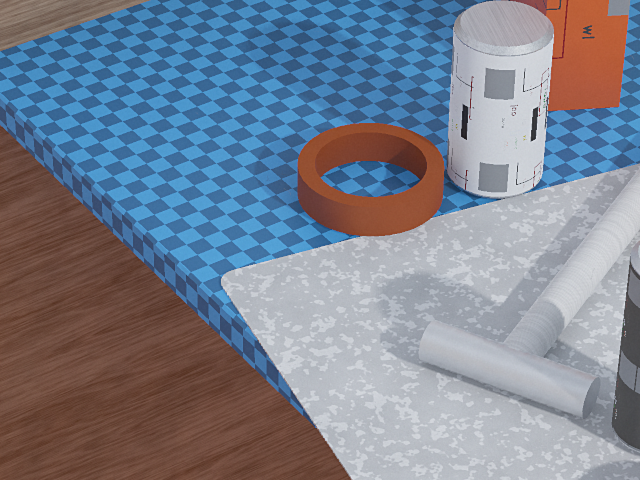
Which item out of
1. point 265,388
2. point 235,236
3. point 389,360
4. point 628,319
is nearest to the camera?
point 628,319

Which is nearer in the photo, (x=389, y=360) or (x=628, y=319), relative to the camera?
(x=628, y=319)

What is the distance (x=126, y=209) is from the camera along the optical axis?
5.312ft

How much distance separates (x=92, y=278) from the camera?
1951mm

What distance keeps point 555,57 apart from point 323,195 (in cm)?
21.6

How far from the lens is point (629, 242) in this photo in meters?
1.579

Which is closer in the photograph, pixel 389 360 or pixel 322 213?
pixel 389 360

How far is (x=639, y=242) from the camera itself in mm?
1373

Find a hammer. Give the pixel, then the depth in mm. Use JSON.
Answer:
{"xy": [543, 323], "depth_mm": 1485}

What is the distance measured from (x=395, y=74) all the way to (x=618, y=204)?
0.243m

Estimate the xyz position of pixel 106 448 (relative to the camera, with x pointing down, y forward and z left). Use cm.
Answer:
(17.9, 206.6, 18.4)

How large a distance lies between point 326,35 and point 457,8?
0.108 m

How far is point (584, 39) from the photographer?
5.532ft

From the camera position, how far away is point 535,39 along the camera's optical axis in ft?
5.137

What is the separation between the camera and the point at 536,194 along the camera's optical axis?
1.636 meters

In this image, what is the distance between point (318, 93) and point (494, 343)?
13.22 inches

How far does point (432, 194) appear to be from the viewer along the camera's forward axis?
1.601 m

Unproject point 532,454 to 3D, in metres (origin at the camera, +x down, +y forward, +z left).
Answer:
(0.127, 1.425, -0.126)
